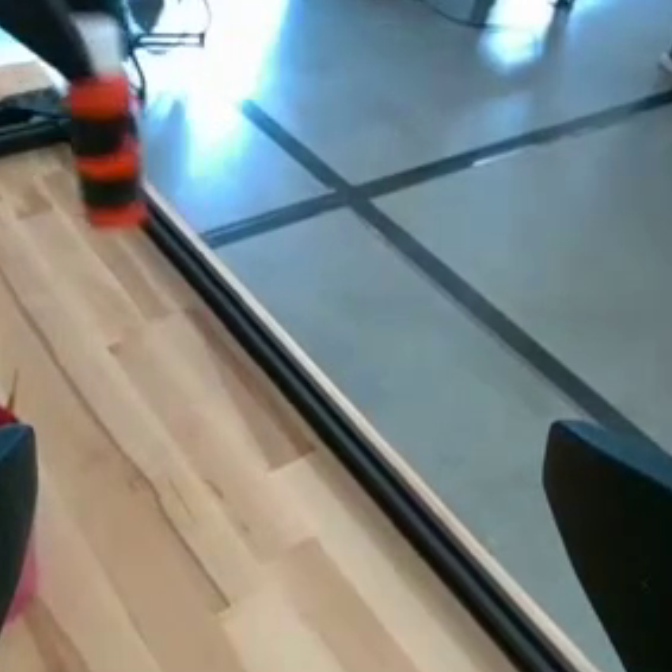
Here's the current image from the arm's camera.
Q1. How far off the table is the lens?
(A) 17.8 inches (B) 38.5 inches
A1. (A)

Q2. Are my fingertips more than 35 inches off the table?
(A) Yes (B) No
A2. (B)

